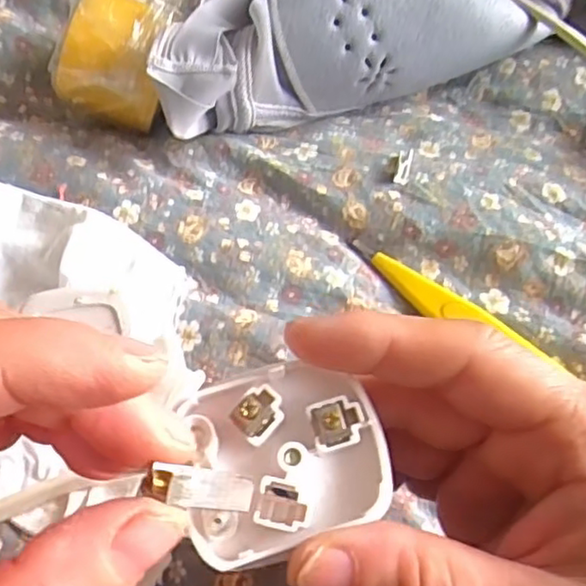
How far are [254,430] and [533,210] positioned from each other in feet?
0.638

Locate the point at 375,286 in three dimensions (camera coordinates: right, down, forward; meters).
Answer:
(0.036, -0.003, 0.280)

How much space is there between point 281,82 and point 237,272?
0.097m

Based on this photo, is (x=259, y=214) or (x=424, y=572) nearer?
(x=424, y=572)

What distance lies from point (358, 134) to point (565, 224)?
10.8 cm

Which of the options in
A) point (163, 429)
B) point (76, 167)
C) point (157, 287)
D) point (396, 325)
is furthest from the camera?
point (76, 167)

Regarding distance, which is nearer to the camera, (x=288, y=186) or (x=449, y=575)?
(x=449, y=575)

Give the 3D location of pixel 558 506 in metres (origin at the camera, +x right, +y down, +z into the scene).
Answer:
(0.060, 0.048, 0.144)

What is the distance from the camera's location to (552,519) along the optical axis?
144 millimetres

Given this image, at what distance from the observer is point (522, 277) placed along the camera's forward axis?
279mm

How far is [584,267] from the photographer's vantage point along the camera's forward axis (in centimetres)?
27.7

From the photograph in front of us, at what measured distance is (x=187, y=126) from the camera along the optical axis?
28.9 centimetres

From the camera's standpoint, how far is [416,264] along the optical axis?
0.950 feet

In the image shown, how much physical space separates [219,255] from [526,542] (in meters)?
0.173

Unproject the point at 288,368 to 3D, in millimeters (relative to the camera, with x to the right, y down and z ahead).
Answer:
(-1, 19, 166)

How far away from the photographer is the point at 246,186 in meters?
0.304

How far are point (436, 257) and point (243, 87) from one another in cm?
11.7

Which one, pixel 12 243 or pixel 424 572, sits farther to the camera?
pixel 12 243

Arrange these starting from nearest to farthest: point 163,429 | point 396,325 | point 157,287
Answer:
point 163,429 → point 396,325 → point 157,287

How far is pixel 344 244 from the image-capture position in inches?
11.56

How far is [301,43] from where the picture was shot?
0.297 m

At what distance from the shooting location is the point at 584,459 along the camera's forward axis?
5.55 inches
